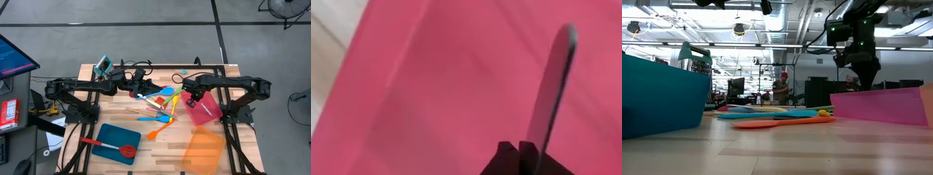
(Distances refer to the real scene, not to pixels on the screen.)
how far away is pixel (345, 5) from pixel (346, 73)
Estimated: 0.036 m.
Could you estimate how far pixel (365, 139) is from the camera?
I'd estimate 0.181 m.
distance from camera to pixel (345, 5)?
About 0.160 m.
